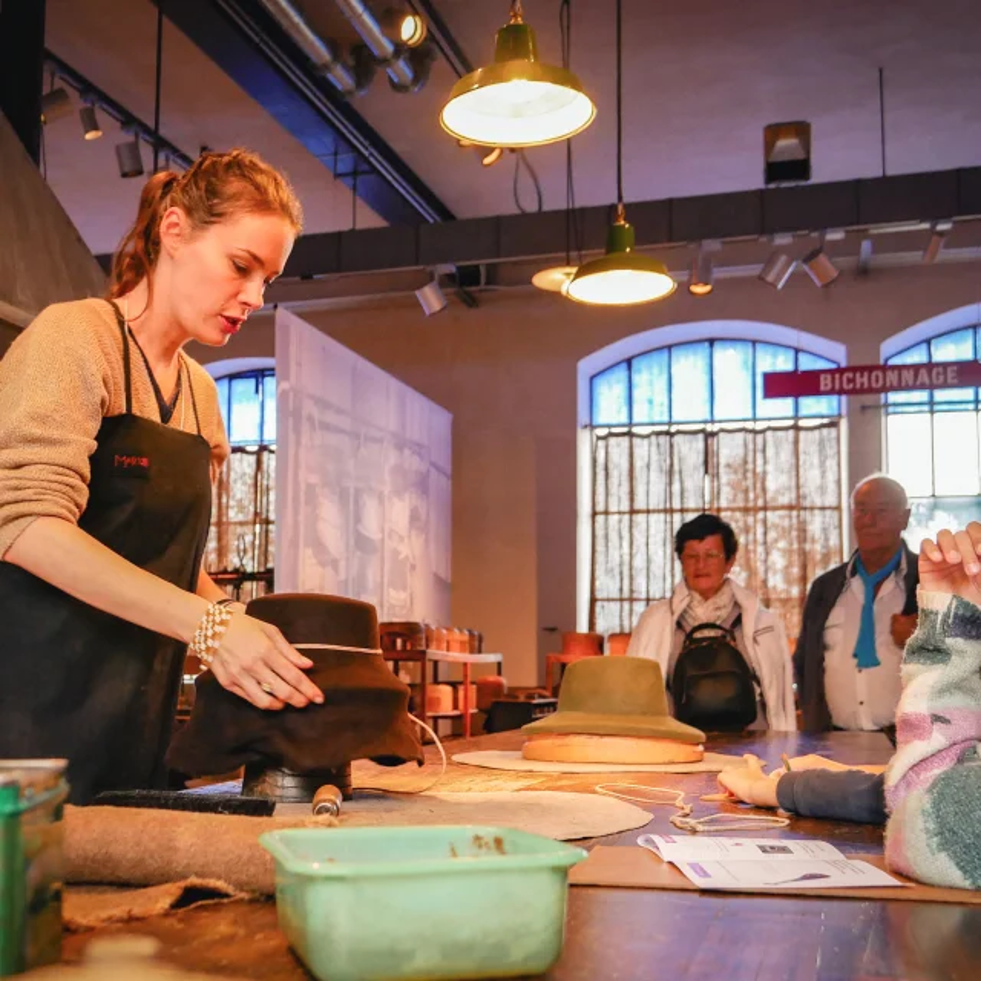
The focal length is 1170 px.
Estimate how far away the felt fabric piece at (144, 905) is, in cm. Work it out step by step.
Edges: (62, 909), (247, 897)
Real size ≈ 14.8 cm
Size in pixels = √((247 − 62)² + (909 − 897)²) = 185 px
Distance = focal length × real size ÷ size in pixels = 1170 × 14.8 ÷ 185 = 93.6 cm
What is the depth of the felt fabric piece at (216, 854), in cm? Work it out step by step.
Edges: (64, 812), (336, 825)
Real size ≈ 23.3 cm
Size in pixels = √((336 − 64)² + (825 − 812)²) = 272 px
Distance = focal length × real size ÷ size in pixels = 1170 × 23.3 ÷ 272 = 100.2 cm
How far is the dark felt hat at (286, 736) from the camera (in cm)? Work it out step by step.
Edges: (168, 750), (422, 748)
Real size ≈ 31.3 cm
Size in pixels = √((422 − 168)² + (750 − 748)²) = 254 px
Distance = focal length × real size ÷ size in pixels = 1170 × 31.3 ÷ 254 = 144.2 cm
